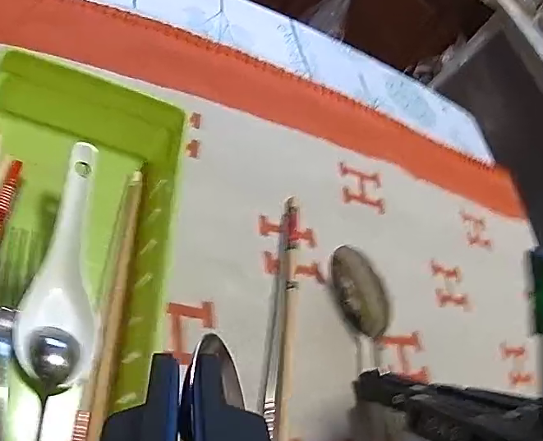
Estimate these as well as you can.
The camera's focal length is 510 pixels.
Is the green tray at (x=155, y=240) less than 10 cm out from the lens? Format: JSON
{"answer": false}

